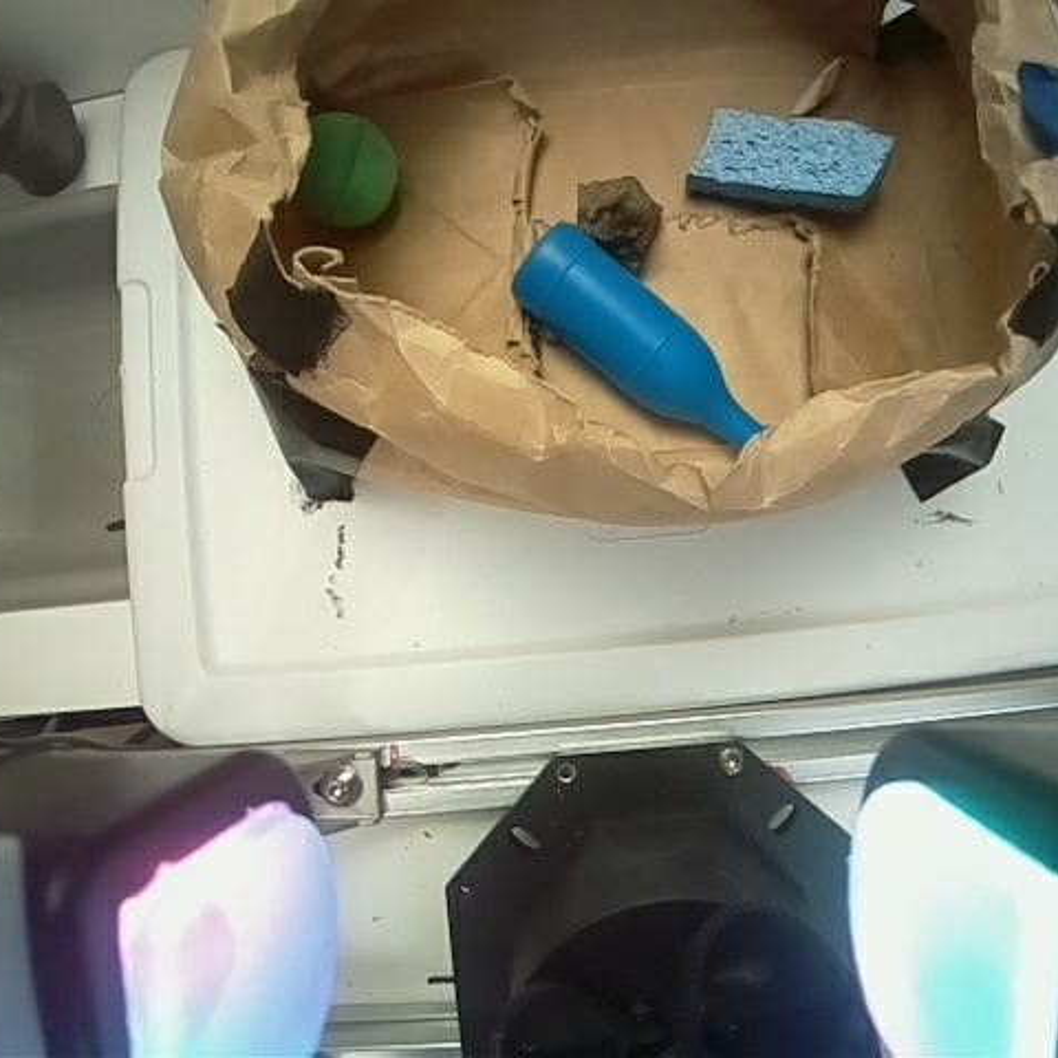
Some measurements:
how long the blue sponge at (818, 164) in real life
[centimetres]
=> 6.5 centimetres
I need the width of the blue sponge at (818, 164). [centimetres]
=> 3.0 centimetres
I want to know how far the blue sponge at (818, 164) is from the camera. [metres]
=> 0.252 metres
